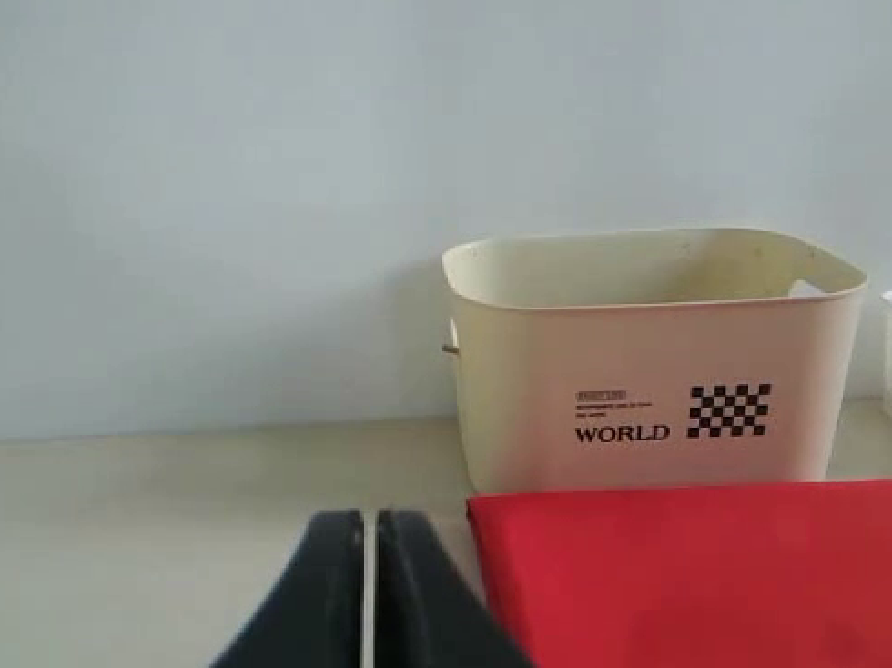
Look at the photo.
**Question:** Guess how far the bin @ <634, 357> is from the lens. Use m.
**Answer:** Close to 0.528 m.

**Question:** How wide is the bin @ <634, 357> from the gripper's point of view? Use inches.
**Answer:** My estimate is 9.3 in.

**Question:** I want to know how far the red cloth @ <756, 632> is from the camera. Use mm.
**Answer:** 431 mm.

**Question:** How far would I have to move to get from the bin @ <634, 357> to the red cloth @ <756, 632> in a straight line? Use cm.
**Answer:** I get 16.3 cm.

